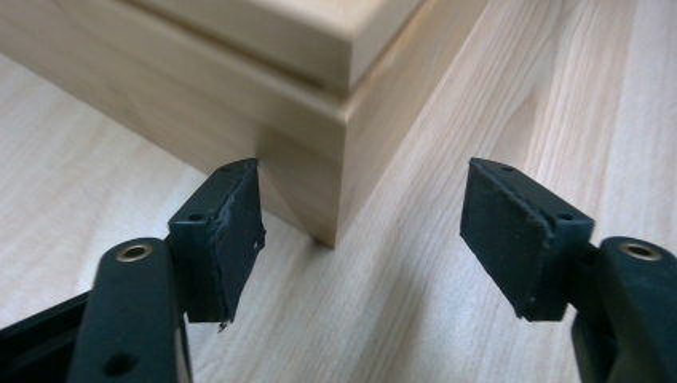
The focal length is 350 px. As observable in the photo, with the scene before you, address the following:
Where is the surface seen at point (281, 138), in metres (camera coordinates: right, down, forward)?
(-0.013, -0.013, 0.081)

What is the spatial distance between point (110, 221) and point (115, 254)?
7.7 centimetres

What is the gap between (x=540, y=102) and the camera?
6.59 inches

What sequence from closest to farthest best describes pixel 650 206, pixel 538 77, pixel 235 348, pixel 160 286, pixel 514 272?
1. pixel 160 286
2. pixel 514 272
3. pixel 235 348
4. pixel 650 206
5. pixel 538 77

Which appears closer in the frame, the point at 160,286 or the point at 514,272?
the point at 160,286

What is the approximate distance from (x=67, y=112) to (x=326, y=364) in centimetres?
15.3

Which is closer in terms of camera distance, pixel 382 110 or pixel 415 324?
pixel 382 110

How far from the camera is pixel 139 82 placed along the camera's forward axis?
0.333ft

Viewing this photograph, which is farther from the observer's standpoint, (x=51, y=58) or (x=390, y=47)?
(x=51, y=58)

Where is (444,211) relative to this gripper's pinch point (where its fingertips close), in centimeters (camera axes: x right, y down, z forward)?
(3.2, 0.6, 2.6)

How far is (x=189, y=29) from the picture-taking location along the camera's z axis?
7.1 cm

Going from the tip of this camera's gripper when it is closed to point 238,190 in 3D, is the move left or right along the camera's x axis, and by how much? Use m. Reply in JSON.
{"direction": "left", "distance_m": 0.032}

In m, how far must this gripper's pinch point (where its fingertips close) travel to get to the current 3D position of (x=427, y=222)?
0.035

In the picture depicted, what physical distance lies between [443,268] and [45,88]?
19.1cm

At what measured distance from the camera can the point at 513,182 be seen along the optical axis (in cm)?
8.3

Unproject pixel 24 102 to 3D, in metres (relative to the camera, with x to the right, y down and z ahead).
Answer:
(-0.140, -0.040, 0.154)

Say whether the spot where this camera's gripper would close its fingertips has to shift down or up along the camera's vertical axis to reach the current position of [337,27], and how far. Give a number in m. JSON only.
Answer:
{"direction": "up", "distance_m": 0.027}

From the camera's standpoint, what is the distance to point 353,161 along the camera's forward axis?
0.278 feet

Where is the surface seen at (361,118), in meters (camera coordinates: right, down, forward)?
(0.005, -0.015, 0.073)

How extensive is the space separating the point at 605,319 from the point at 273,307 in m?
0.091

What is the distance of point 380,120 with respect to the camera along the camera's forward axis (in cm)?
9.1

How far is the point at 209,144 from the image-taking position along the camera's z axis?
0.362 feet

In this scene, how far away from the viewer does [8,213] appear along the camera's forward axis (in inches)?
5.11

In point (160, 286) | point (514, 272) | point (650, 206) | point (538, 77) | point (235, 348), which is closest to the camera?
point (160, 286)

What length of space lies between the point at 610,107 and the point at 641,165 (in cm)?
3.3

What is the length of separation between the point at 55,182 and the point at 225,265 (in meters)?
0.110

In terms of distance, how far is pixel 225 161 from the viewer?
0.107 metres
